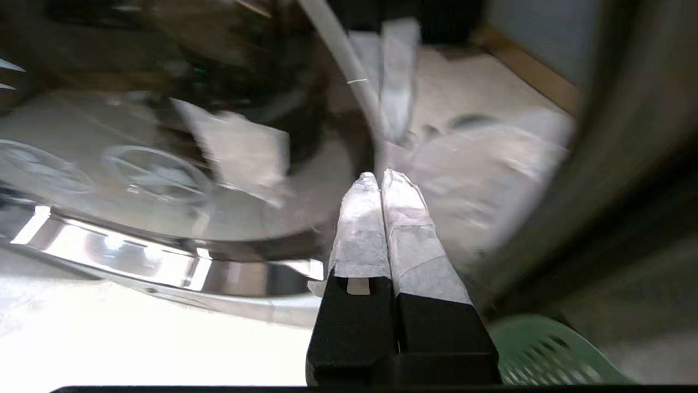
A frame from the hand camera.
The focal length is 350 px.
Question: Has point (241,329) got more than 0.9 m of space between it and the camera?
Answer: no

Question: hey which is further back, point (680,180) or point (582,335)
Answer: point (582,335)

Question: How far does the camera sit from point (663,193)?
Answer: 0.183 m

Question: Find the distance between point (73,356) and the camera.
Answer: 0.698 m

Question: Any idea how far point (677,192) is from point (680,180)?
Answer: 0.009 m

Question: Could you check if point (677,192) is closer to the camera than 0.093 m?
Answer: no

